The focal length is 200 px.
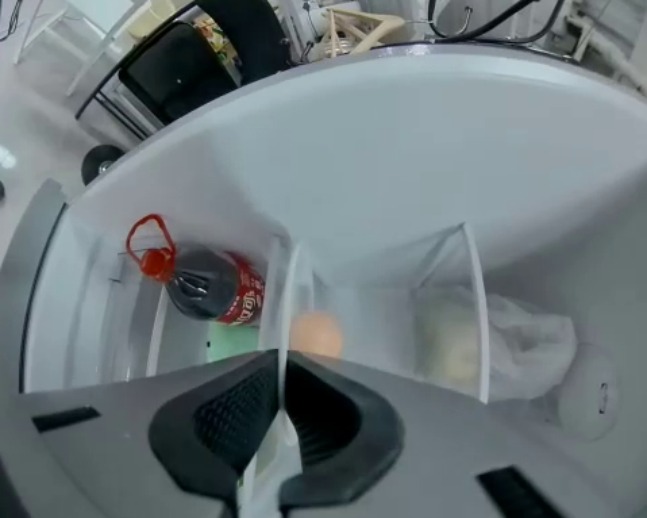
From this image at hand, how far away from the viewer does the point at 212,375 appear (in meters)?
0.07

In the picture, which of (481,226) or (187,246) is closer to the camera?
(481,226)

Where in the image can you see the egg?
[318, 334]

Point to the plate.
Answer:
[288,296]

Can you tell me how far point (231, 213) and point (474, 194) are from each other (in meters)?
0.22

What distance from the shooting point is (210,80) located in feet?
1.88

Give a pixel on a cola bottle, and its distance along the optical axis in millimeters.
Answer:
[214,286], 230 millimeters

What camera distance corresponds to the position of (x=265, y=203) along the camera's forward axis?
0.17m

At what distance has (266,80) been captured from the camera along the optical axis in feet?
0.32

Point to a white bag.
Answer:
(493, 334)

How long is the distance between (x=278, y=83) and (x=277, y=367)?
152mm

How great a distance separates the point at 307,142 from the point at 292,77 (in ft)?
0.13

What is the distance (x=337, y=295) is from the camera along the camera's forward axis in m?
0.44

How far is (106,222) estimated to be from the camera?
184mm

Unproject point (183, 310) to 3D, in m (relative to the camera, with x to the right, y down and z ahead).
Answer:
(-0.174, 0.066, 0.215)

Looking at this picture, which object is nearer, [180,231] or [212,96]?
[180,231]

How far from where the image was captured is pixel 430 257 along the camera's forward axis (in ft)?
0.88

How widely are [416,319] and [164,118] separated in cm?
125.1

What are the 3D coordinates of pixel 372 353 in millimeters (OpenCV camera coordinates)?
(106, 199, 414)

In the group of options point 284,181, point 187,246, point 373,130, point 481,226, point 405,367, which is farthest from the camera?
point 405,367

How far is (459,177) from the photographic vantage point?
0.444 ft
